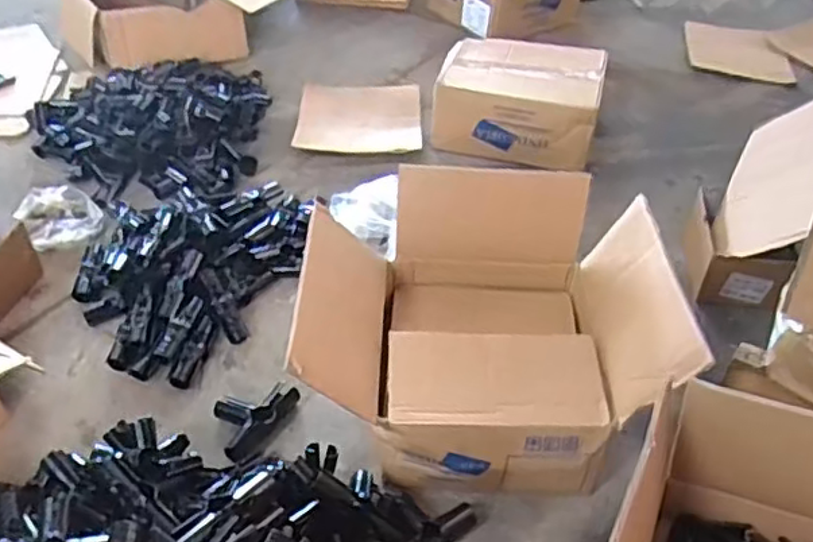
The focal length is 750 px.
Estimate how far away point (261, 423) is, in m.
1.017
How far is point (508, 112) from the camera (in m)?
1.548
